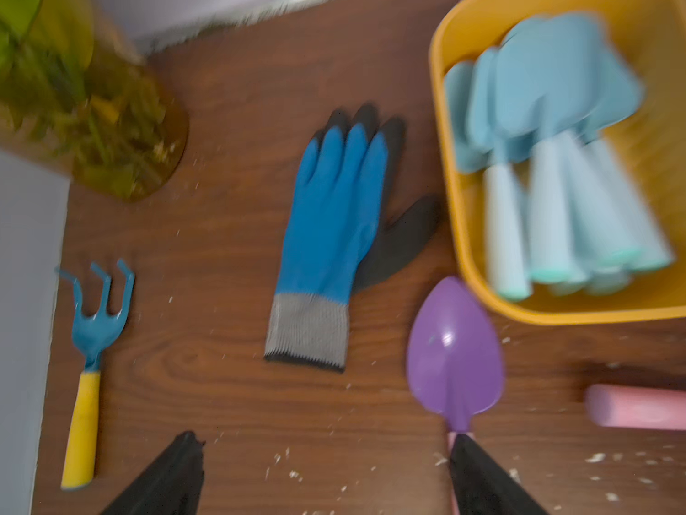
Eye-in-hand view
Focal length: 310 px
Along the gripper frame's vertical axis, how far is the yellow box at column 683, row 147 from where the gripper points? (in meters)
up 0.059
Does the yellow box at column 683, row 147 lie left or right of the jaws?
right
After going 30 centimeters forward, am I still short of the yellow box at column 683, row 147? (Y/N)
N.
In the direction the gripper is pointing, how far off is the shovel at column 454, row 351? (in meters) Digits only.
0.130
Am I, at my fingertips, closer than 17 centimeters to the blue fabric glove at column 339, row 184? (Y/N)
N.
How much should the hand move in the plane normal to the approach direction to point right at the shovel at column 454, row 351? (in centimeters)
right 10.9 and down 8.4
